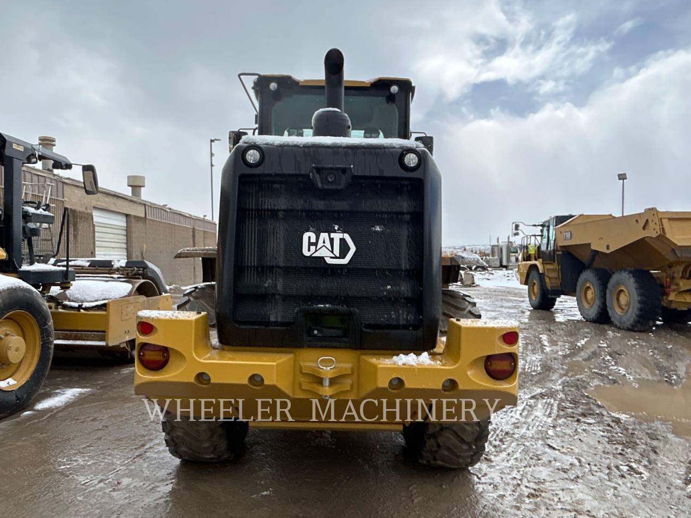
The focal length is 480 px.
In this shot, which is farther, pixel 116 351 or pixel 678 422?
pixel 116 351

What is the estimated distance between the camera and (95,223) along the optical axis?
508 inches

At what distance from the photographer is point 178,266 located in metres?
17.5

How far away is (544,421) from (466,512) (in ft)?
5.92

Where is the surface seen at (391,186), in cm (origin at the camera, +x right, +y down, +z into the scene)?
(25, -40, 265)

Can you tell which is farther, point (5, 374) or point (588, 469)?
point (5, 374)

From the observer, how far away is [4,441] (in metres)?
3.43

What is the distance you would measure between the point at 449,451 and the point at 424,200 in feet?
4.96

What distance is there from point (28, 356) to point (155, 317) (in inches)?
105

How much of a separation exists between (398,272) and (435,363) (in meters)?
0.52

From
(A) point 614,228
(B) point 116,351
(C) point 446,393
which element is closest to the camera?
(C) point 446,393

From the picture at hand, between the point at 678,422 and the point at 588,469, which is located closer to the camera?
the point at 588,469

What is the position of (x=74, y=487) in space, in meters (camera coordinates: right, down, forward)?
(-1.57, 1.32, 2.78)

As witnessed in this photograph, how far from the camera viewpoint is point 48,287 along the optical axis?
546 centimetres

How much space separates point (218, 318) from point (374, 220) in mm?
997

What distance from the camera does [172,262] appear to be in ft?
56.5

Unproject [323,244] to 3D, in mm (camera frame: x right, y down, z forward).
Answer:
(-120, -76, 2612)

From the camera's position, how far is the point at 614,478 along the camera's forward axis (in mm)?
3067

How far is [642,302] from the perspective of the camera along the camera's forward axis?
849 centimetres

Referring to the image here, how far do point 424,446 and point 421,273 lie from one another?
112 cm

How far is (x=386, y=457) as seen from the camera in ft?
10.6

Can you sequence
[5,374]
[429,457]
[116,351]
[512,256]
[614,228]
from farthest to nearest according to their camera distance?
[512,256] → [614,228] → [116,351] → [5,374] → [429,457]

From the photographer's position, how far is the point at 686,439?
3.77 m
